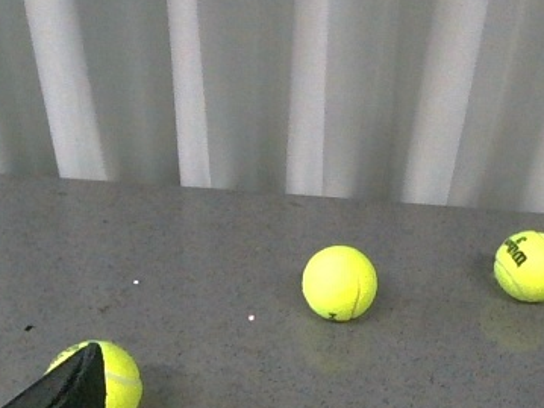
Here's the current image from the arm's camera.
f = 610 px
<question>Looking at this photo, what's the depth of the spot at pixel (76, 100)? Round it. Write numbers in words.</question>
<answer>seventy-two centimetres</answer>
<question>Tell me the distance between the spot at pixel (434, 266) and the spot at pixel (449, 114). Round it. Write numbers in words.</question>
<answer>eighteen centimetres</answer>
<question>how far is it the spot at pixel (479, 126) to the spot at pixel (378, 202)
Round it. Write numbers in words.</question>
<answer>fifteen centimetres</answer>
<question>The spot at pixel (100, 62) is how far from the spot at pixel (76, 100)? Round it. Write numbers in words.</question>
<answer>five centimetres</answer>
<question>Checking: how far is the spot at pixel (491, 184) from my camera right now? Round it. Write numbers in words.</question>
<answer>seventy-four centimetres</answer>
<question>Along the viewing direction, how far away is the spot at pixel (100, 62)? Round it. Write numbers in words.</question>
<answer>seventy centimetres</answer>
